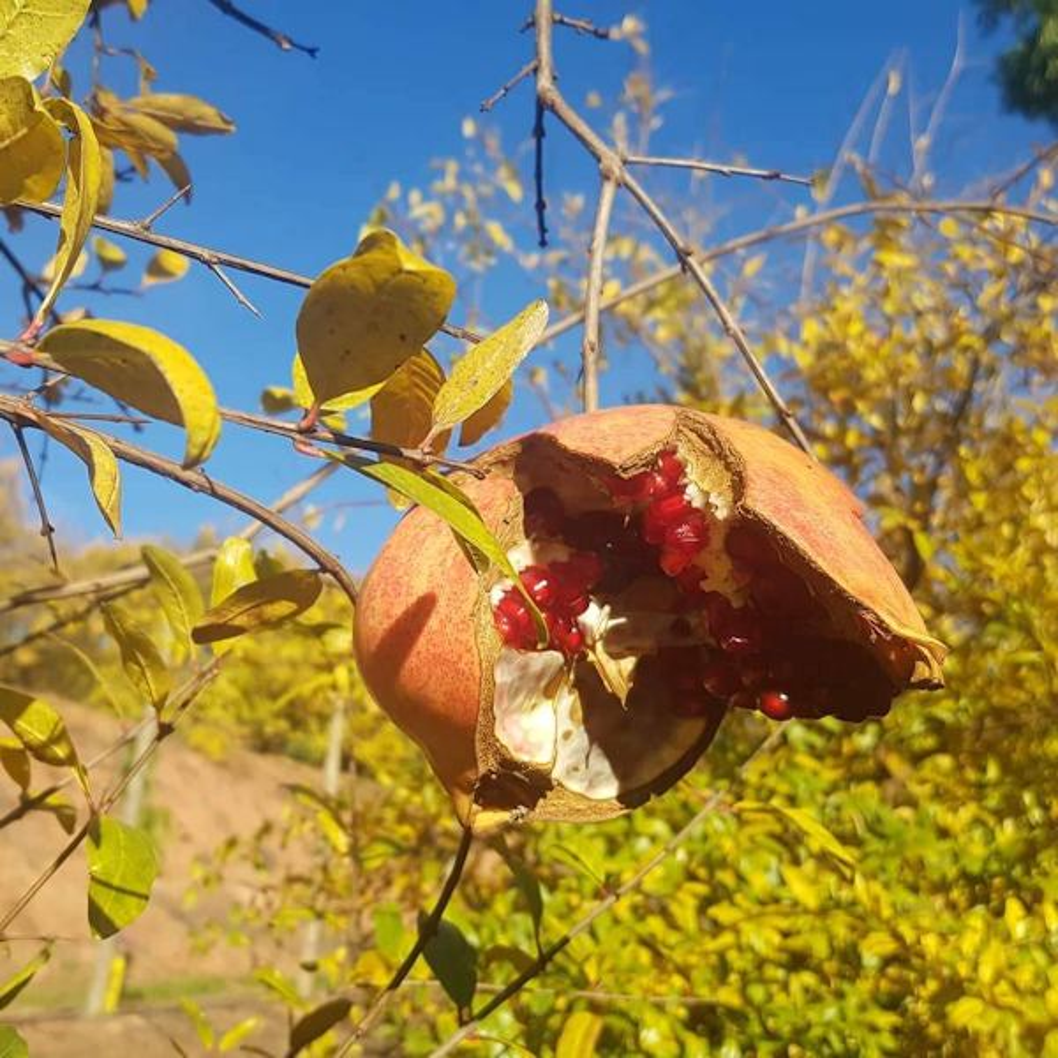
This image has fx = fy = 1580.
the pomegranate rind breadth (cm): 8.0
real distance the pomegranate rind @ column 461, row 633 to the pomegranate @ column 632, row 612 (cm): 5.7
far object the pomegranate @ column 632, row 612 vs the pomegranate rind: pomegranate
